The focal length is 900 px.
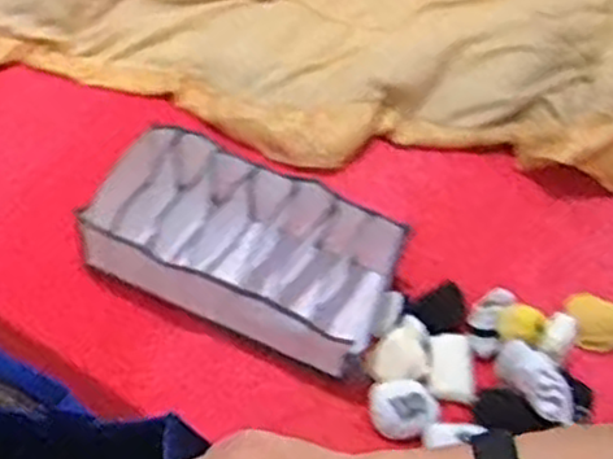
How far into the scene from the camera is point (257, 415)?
3.454 feet

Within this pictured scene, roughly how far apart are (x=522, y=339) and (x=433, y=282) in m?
0.164

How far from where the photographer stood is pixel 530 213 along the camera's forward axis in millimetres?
1228

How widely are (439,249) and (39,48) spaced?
0.629 metres

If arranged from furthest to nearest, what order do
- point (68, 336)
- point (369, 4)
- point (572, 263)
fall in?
point (369, 4), point (572, 263), point (68, 336)

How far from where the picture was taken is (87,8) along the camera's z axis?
1.288m

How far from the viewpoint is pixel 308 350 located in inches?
40.40

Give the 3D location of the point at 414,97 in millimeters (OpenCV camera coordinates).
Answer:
(152, -184, 1281)

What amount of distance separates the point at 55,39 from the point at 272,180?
1.422 feet

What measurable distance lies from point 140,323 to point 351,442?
0.290m

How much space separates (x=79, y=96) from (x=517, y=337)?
2.249 feet

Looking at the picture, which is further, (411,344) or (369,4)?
(369,4)

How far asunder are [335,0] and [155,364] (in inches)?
26.04

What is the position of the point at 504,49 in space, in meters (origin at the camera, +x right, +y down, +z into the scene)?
(0.274, -0.249, 1.271)

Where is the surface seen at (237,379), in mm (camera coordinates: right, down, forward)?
(-83, 180, 1075)

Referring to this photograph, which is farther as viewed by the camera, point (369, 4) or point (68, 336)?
point (369, 4)

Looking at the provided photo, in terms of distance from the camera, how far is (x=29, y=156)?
1.218 meters

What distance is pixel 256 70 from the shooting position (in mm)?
1383

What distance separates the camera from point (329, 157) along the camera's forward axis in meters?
1.232

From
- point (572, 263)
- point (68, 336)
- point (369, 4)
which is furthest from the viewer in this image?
point (369, 4)

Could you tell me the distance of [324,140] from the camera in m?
1.242

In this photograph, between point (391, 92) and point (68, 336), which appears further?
point (391, 92)

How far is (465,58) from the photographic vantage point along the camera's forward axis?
126.7 centimetres
